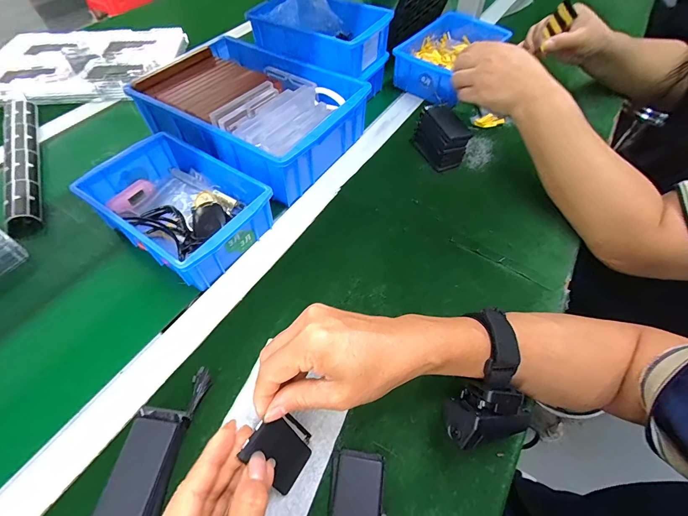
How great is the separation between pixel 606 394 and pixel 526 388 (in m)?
0.067

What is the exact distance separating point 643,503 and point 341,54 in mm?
561

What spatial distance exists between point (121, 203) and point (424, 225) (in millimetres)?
389

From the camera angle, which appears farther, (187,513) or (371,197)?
(371,197)

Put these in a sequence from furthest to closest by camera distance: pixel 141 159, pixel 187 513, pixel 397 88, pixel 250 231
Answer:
pixel 397 88 > pixel 141 159 > pixel 250 231 > pixel 187 513

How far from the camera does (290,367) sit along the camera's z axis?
0.698ft

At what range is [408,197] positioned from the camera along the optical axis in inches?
18.22

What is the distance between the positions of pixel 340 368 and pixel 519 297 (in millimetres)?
260

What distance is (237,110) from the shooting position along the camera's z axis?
43.5 centimetres

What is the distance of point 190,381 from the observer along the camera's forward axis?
0.316 meters

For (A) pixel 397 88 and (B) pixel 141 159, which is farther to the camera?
(A) pixel 397 88

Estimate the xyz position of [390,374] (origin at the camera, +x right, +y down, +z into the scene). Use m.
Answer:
(0.031, 0.077, 0.219)

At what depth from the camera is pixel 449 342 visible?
0.788ft

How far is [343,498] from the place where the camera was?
0.260 m

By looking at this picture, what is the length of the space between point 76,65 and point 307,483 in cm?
81.4

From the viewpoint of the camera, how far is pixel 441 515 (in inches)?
10.23

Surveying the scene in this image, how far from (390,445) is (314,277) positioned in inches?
7.41

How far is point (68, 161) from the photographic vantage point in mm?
509

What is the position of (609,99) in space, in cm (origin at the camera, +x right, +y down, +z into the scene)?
(51.0, -30.5, 64.0)

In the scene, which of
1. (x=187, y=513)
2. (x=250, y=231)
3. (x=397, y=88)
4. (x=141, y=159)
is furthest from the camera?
(x=397, y=88)

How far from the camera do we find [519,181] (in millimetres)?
455

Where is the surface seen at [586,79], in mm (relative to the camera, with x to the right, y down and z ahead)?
(470, -347, 647)

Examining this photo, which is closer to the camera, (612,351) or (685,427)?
(685,427)
